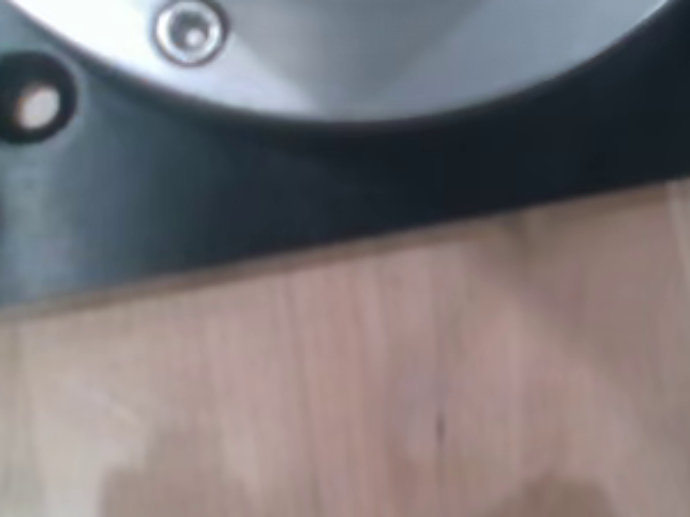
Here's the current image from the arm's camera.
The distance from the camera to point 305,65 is 16 cm.
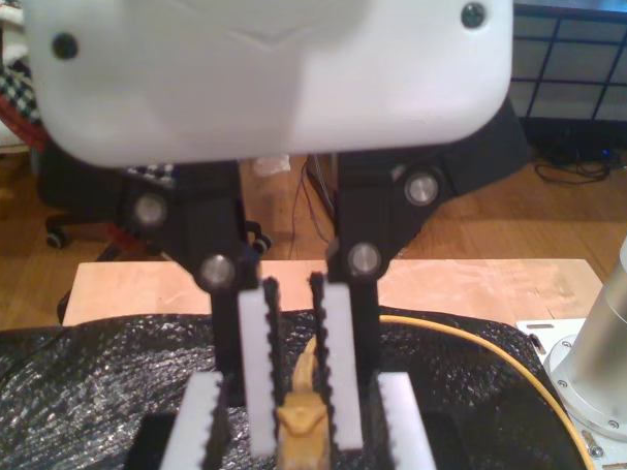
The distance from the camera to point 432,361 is 53 cm.
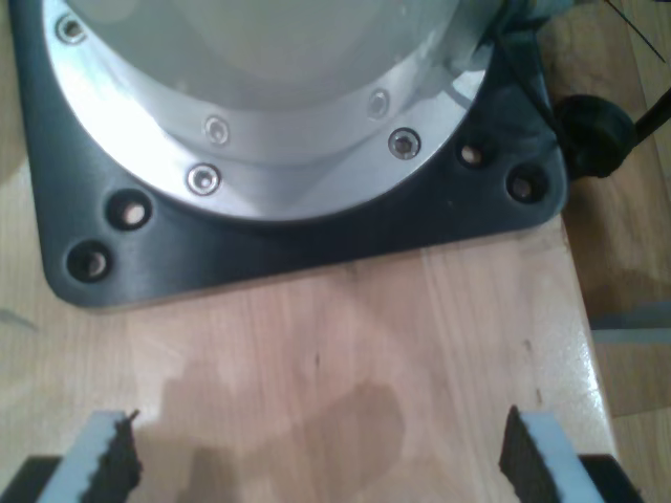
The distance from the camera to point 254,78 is 9 cm.
